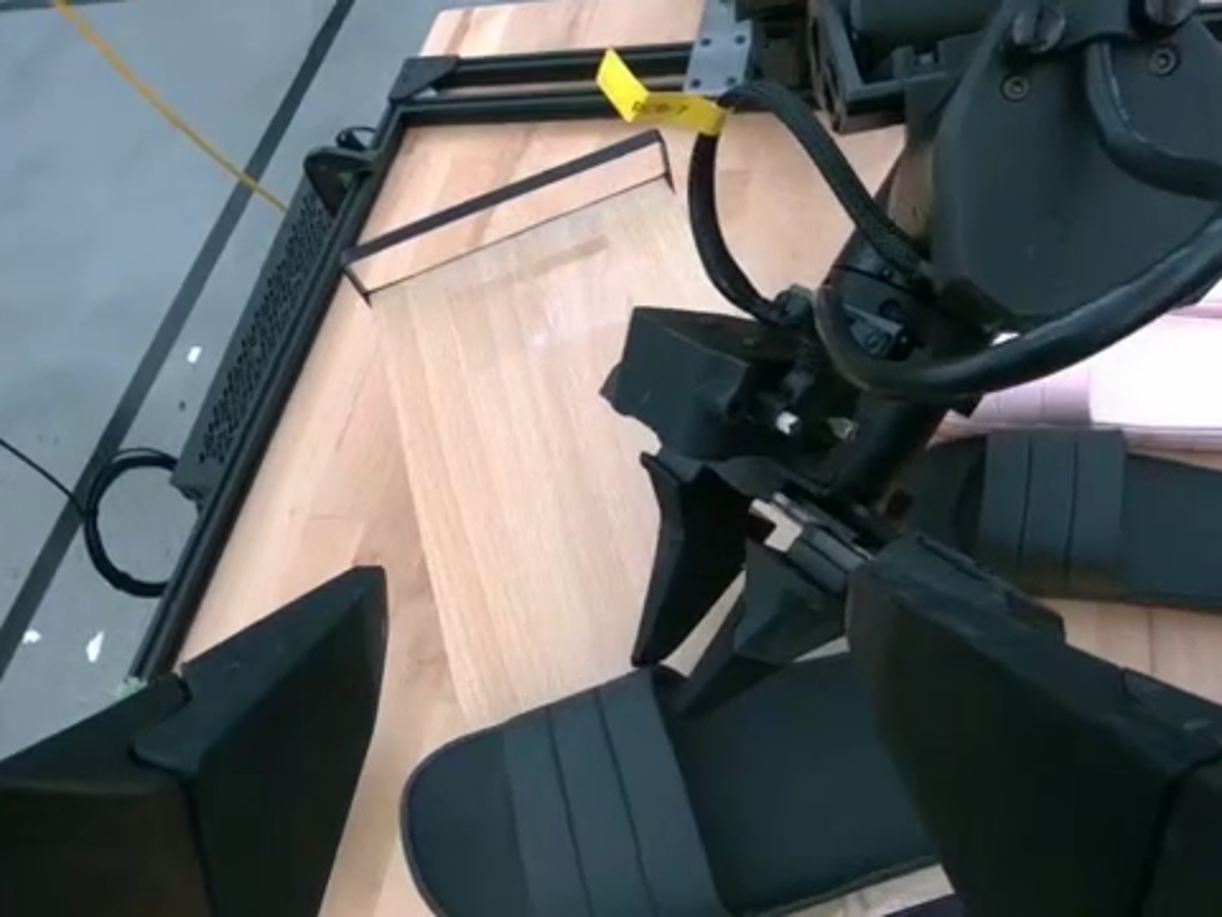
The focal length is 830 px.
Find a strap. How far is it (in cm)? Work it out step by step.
Pixel: (609, 841)
Edge pixels: (518, 838), (685, 792)
Span in the image = sqrt((685 - 518)^2 + (838 - 792)^2) = 173 px
Physical span: about 6.3 cm
Distance = focal length * physical span / span in the image = 830 * 6.3 / 173 = 30.2 cm
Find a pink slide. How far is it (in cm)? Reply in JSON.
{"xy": [1210, 385], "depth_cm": 47.6}
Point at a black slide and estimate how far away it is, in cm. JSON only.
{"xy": [1090, 520], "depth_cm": 42.6}
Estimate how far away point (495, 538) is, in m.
0.411
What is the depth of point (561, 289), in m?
0.474
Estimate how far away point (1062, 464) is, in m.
0.447
